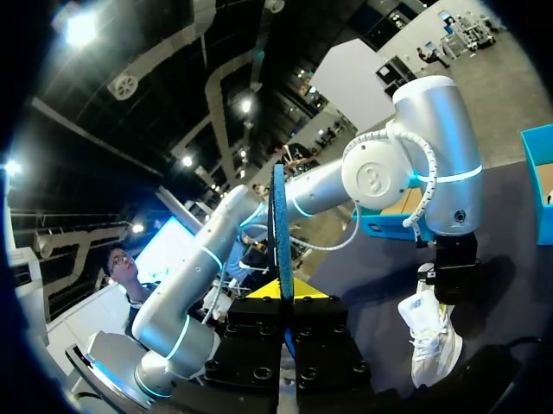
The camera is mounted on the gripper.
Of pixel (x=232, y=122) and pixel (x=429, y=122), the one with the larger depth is pixel (x=232, y=122).
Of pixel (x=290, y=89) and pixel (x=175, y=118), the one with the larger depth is pixel (x=290, y=89).
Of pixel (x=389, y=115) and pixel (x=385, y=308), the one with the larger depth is pixel (x=389, y=115).
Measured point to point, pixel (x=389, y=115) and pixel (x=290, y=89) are three hundred ninety-one centimetres apart.
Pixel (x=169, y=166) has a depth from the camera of five hundred forty-six centimetres.
